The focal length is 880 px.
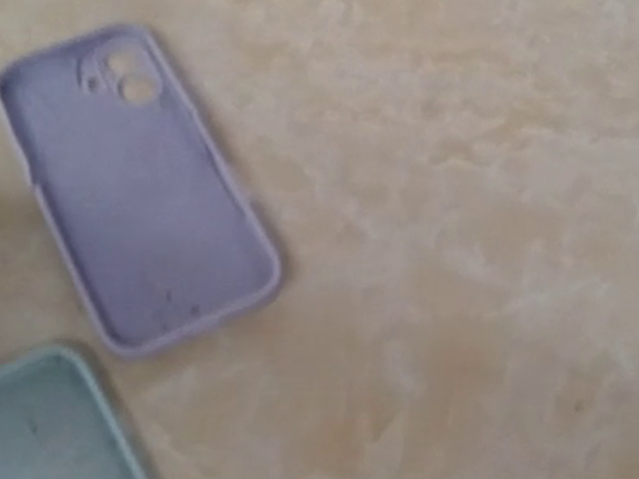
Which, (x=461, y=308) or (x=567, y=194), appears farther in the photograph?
(x=567, y=194)

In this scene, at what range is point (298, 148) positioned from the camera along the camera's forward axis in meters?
0.380

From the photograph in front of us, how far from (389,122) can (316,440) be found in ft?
0.490

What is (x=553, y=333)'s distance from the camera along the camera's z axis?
0.352m

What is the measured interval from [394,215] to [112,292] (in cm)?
12.1

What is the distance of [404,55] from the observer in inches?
16.20

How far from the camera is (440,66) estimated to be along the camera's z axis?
1.349 ft

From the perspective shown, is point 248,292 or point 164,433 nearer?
point 164,433

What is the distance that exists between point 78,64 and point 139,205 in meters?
0.080

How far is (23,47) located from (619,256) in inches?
11.29

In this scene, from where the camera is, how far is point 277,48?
1.330ft

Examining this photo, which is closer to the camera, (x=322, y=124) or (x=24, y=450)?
(x=24, y=450)

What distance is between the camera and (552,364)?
34.5 centimetres

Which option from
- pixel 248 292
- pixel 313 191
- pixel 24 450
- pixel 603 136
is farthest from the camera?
pixel 603 136

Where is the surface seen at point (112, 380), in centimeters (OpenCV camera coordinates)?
(-7.8, 5.3, 32.4)

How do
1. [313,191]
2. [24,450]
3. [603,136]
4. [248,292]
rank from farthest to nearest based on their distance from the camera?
[603,136] → [313,191] → [248,292] → [24,450]

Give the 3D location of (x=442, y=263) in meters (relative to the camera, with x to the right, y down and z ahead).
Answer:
(0.051, 0.010, 0.362)

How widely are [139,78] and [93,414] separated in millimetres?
155

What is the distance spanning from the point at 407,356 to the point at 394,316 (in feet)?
0.057

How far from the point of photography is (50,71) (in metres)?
0.383

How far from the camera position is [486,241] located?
0.369m

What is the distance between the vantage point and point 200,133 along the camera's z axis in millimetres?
377

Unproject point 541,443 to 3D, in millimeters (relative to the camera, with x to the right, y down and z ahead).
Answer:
(86, 80, 330)
